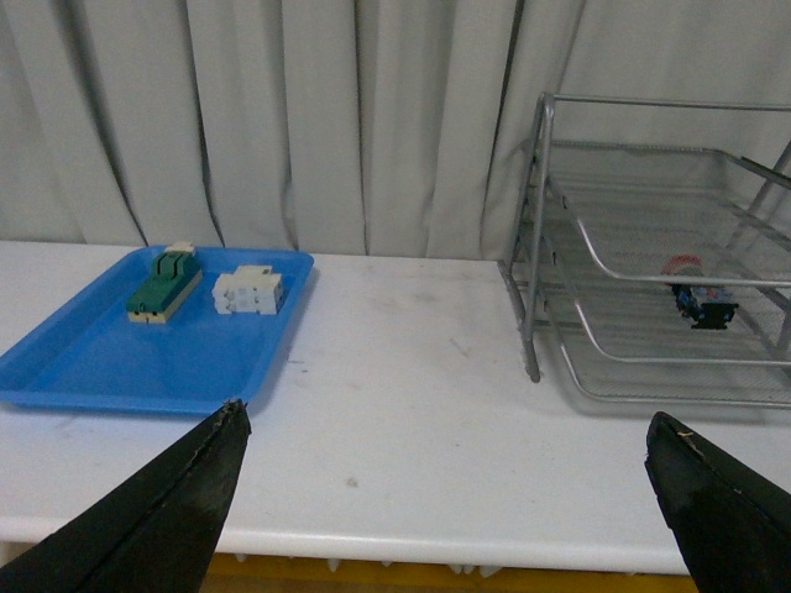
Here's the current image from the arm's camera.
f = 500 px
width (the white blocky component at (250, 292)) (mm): 82
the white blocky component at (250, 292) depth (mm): 582
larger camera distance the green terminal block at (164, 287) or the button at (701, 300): green terminal block
